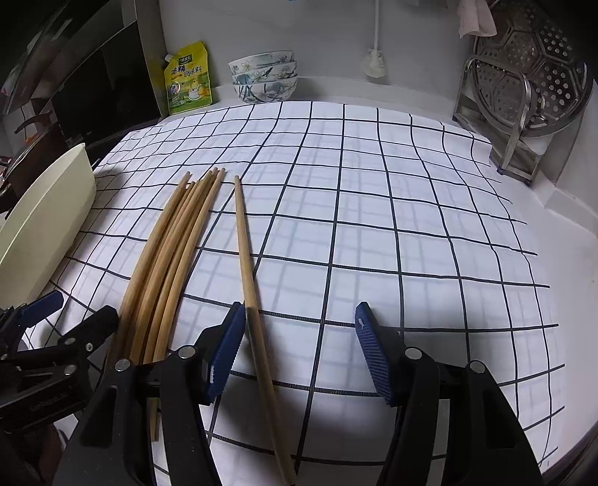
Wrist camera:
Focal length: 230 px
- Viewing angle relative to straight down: 39°
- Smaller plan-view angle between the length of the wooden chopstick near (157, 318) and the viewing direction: 27°
